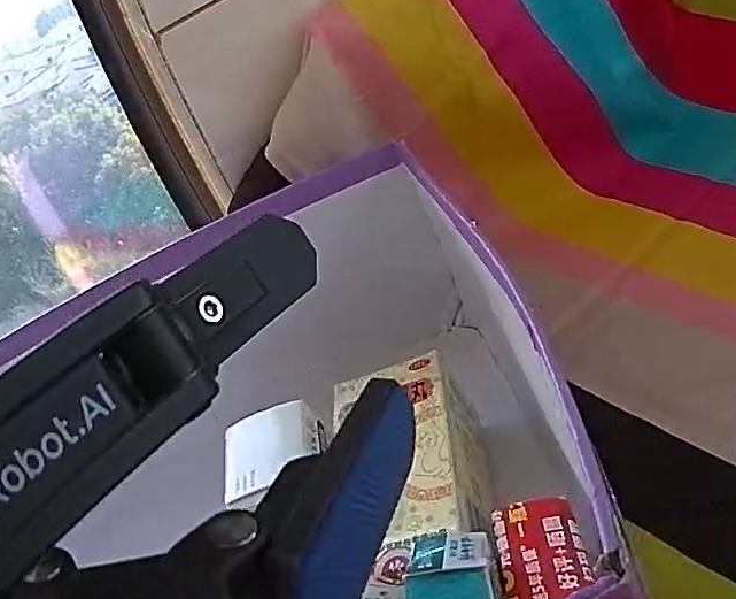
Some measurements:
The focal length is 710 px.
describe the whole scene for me A black gripper with a blue pad on one finger is reaching over an open box with purple edges and a pale interior. Inside are a few small packages, including a white one, a cream patterned one, a teal one and a red one with Chinese text. A colourful striped fabric lies at the upper right, and a picture or window-like view of greenery is at the upper left.
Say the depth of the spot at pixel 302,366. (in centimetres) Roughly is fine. Approx. 35cm
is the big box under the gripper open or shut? Open at the top
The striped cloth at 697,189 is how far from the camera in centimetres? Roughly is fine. Approx. 38cm
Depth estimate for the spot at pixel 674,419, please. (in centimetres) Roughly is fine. Approx. 28cm
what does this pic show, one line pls A robot gripper hovers over an open container holding several small packages, with bright striped fabric beside it.
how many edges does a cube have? A cube has 12 edges.
